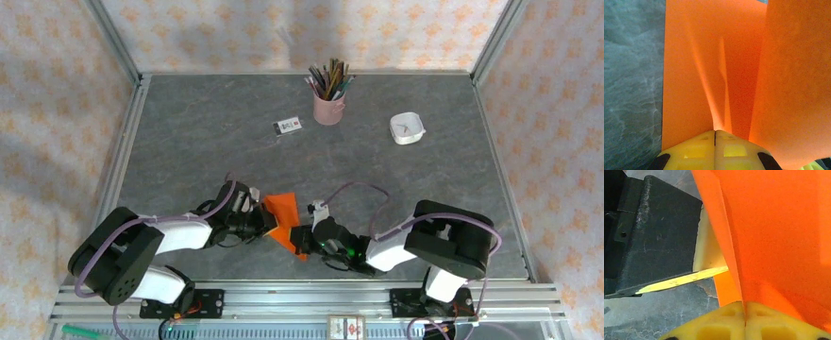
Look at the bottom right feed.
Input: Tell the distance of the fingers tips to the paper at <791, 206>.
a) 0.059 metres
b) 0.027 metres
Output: a
